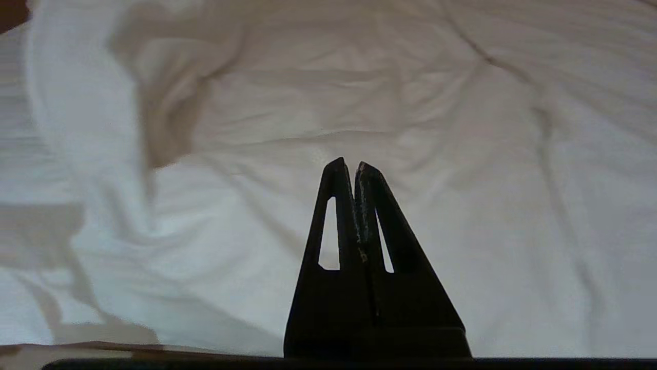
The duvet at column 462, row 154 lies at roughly 14.9 inches from the camera.
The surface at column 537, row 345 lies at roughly 12.9 inches from the camera.
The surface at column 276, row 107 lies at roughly 20.2 inches from the camera.
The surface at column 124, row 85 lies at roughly 12.9 inches from the camera.
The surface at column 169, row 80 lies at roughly 17.0 inches from the camera.
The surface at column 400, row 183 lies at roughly 14.2 inches from the camera.
